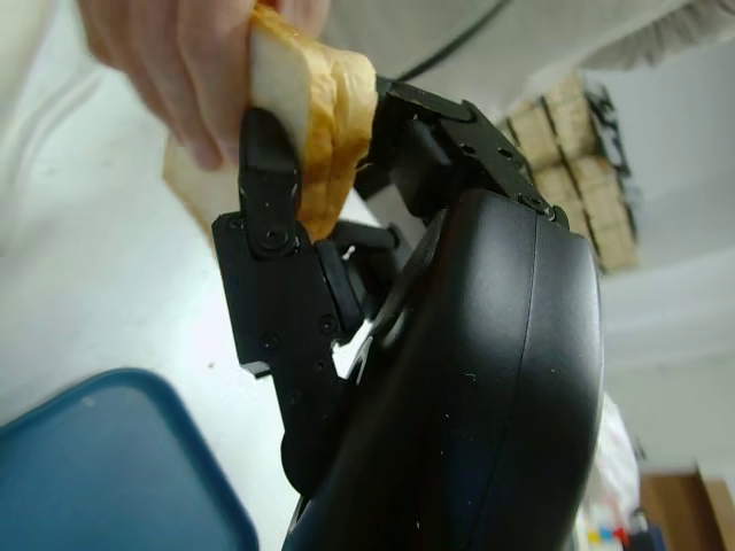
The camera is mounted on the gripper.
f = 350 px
### I want to know how far the surface at (709, 344) is from the surface at (609, 123).
a: 1598 millimeters
b: 4546 millimeters
c: 3208 millimeters
d: 2264 millimeters
d

### How far is the surface at (609, 123) from where the picture was taken?
a: 811 millimeters
b: 2531 millimeters
c: 1732 millimeters
d: 1186 millimeters
b

### the depth at the surface at (62, 335)?
a: 185 millimeters
b: 346 millimeters
c: 99 millimeters
a

### Which is nearer to us in this shot, the surface at (709, 344) or the surface at (80, 528)?
a: the surface at (709, 344)
b: the surface at (80, 528)
b

### Give the depth of the surface at (78, 509) relative to the camera.
a: 163 millimeters
b: 89 millimeters
a

### Camera-to-surface at (213, 271) range?
a: 280 millimeters
b: 401 millimeters
c: 196 millimeters
d: 137 millimeters
a

### What depth would a depth sensor at the camera report for the surface at (655, 290)?
a: 1949 millimeters
b: 3062 millimeters
c: 1240 millimeters
d: 790 millimeters
b

